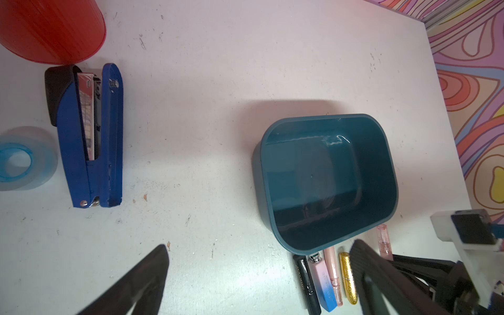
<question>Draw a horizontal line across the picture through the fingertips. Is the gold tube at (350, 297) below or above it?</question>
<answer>Below</answer>
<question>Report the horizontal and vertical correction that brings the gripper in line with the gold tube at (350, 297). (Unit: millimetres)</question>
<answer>Right 163mm, then down 240mm</answer>
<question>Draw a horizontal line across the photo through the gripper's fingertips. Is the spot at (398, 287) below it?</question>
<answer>Yes</answer>
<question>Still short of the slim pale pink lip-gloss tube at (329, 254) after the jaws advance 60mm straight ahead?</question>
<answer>Yes</answer>
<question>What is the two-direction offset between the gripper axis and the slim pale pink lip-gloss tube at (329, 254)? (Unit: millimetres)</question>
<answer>Right 127mm, then down 179mm</answer>
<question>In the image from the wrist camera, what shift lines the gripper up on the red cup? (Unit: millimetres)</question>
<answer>Left 196mm, then up 111mm</answer>
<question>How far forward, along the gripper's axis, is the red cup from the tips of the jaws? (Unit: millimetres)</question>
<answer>145mm</answer>
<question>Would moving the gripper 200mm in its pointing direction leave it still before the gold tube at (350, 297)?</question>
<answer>No</answer>
